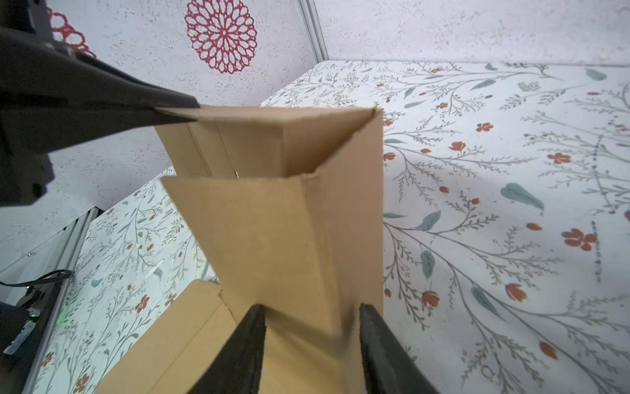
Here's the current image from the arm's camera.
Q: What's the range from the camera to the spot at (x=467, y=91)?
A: 31.2 centimeters.
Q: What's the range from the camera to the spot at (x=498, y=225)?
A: 18.3 centimeters.
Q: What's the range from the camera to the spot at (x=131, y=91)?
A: 11.0 centimeters.
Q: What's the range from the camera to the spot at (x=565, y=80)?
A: 25.8 centimeters.
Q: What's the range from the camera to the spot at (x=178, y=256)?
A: 30.9 centimeters.
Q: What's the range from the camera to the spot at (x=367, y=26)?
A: 52.1 centimeters.
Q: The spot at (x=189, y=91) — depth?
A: 56.7 centimeters.
